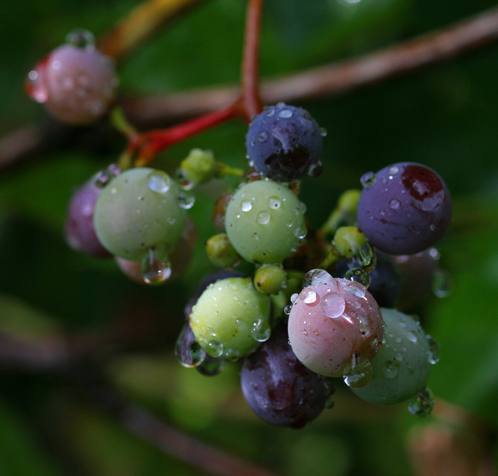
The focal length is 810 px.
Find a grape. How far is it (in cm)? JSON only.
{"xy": [335, 327], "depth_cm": 8.8}
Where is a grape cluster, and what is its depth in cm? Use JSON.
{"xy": [272, 244], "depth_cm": 9.7}
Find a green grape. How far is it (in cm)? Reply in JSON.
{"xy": [398, 361], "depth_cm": 9.7}
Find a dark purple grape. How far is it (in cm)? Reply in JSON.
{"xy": [282, 384], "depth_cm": 9.8}
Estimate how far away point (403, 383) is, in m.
0.098
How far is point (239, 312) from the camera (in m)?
0.097
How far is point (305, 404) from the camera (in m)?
0.099
